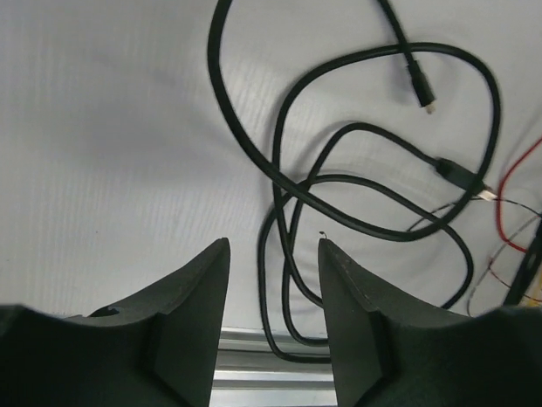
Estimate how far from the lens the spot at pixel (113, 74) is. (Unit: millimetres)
It's roughly 186 millimetres from the lens.
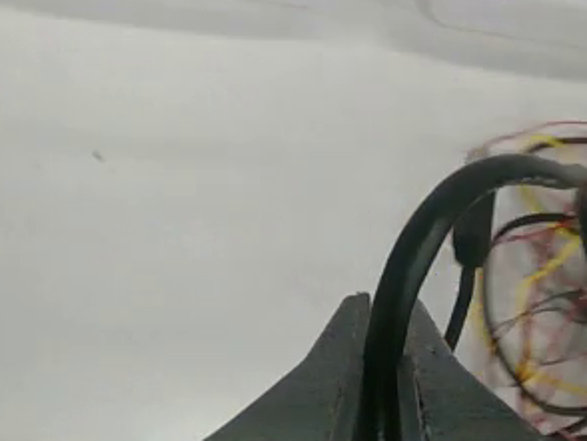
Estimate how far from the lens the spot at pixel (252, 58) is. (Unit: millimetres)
It's roughly 525 millimetres from the lens.
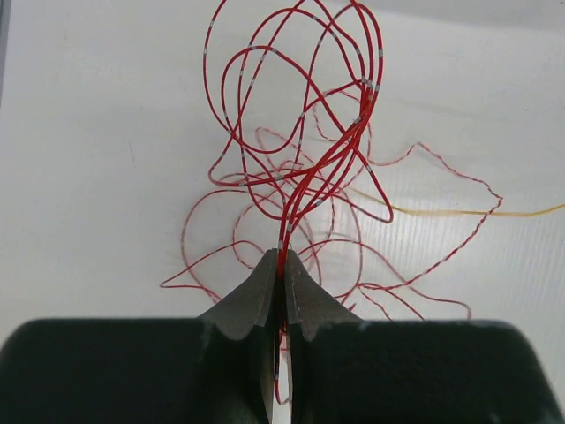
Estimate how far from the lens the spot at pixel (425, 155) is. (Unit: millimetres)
It's roughly 271 millimetres from the lens.
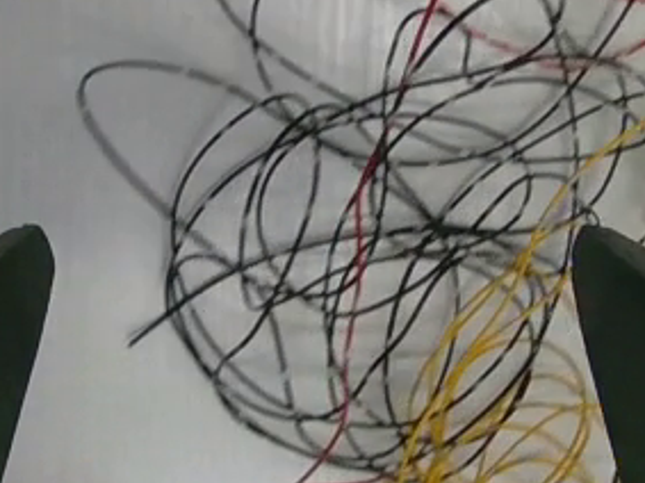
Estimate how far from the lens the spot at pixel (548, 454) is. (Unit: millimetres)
It's roughly 335 millimetres from the lens.
